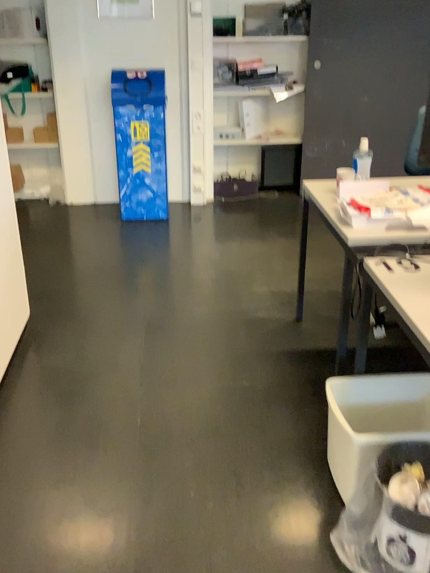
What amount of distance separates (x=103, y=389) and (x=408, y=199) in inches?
59.7

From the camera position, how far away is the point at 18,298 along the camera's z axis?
114 inches

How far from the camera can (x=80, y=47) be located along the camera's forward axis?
4.63 m

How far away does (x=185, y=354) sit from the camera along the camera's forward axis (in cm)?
294

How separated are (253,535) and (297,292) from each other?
1449 mm

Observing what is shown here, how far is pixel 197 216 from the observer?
4837mm

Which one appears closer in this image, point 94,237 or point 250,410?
point 250,410

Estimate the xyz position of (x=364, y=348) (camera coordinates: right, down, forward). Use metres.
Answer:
(0.67, 0.28, 2.81)

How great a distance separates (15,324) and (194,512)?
129cm

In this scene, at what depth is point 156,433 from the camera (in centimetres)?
241

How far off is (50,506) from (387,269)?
4.39ft

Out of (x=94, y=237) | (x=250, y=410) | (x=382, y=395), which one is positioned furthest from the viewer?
(x=94, y=237)

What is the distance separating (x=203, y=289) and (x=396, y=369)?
3.96 ft

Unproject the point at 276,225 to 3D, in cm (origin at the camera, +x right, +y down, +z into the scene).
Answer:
(46, -45, 463)

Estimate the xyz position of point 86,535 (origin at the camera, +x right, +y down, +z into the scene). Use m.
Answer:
(-0.40, 0.77, 1.96)

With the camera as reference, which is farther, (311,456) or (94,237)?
(94,237)

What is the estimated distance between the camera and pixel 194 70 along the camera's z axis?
4.76 m

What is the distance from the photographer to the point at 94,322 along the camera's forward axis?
10.6ft

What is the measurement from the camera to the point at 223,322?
3242 millimetres

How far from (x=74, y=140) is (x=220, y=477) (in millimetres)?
3493

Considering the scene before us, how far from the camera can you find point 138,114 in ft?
14.4

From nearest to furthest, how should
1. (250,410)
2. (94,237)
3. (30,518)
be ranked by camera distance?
(30,518)
(250,410)
(94,237)
